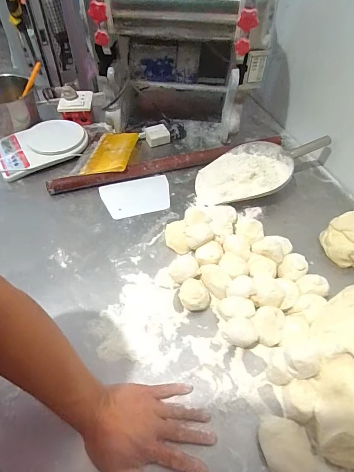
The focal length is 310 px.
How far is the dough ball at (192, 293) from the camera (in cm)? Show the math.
Edge pixels: (194, 278), (194, 312)
Actual size ≈ 5.6 cm
Apparent size = 312 − 278 = 34 px
Depth = focal length × actual size / apparent size = 310 × 5.6 / 34 = 51.1 cm
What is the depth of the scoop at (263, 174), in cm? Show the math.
Edge pixels: (195, 179), (329, 145)
Actual size ≈ 30.4 cm
Apparent size = √((329 − 195)² + (179 − 145)²) = 138 px
Depth = focal length × actual size / apparent size = 310 × 30.4 / 138 = 68.3 cm
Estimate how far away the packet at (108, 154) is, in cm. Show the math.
Edge pixels: (79, 174), (137, 134)
Actual size ≈ 16.8 cm
Apparent size = √((137 − 79)² + (174 − 134)²) = 70 px
Depth = focal length × actual size / apparent size = 310 × 16.8 / 70 = 74.4 cm
